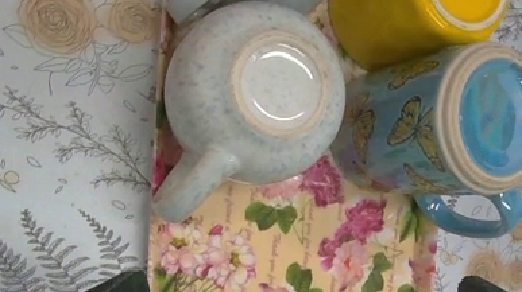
| distance from camera to the floral tray | 371 millimetres |
| required jaw opening for the speckled white mug at (255, 78) | 90 millimetres |
| true distance the floral tray at (309, 260) to the speckled white mug at (255, 78) | 153 millimetres |
| the speckled white mug at (255, 78) z distance from camera | 254 millimetres |
